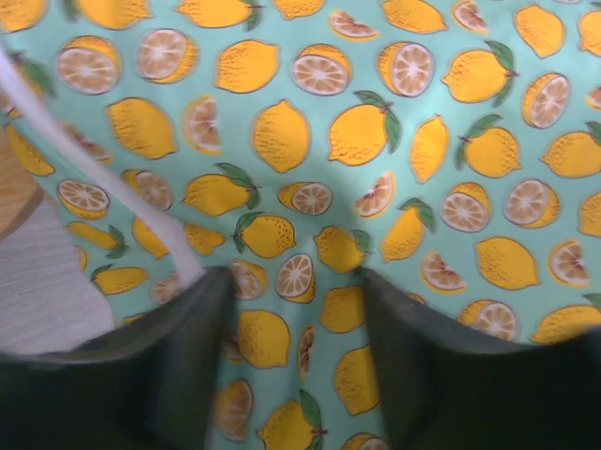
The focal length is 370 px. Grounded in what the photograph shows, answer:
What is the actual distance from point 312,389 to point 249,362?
0.023 meters

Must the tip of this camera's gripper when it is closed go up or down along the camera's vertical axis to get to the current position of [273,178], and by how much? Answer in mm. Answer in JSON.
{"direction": "up", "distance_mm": 33}

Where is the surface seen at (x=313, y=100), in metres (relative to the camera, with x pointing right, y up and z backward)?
(0.004, 0.039, -0.115)

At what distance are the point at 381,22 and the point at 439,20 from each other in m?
0.020

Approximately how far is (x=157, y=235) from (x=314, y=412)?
78 mm

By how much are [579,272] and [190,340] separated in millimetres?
130

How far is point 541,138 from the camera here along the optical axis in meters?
0.128

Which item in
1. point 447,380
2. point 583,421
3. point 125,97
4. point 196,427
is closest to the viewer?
point 583,421

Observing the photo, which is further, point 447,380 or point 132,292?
point 132,292

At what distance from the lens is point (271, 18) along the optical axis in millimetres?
115

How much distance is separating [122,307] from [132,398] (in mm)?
75

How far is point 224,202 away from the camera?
0.118 meters

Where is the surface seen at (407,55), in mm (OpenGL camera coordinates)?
(35, 56, -120)

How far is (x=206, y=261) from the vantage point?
0.394ft

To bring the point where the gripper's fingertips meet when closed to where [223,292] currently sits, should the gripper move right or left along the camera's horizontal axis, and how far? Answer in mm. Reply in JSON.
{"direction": "left", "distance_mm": 21}

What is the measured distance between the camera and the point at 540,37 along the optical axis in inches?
5.06

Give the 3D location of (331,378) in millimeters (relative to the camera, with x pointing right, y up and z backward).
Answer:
(10, -50, -122)

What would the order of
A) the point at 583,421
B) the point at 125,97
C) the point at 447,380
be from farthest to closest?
the point at 125,97, the point at 447,380, the point at 583,421

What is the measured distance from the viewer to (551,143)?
0.420 feet

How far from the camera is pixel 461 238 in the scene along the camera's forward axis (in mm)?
126

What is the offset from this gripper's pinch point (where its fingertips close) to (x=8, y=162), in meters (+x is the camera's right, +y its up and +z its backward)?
(-0.154, 0.053, -0.047)

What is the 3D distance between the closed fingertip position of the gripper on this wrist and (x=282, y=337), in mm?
33

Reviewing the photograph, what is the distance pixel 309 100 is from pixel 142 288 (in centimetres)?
8.2

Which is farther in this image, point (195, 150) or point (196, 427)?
point (195, 150)

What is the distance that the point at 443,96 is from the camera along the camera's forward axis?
12.3 centimetres

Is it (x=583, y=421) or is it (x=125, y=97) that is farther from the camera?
(x=125, y=97)

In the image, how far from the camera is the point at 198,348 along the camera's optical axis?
3.46 inches
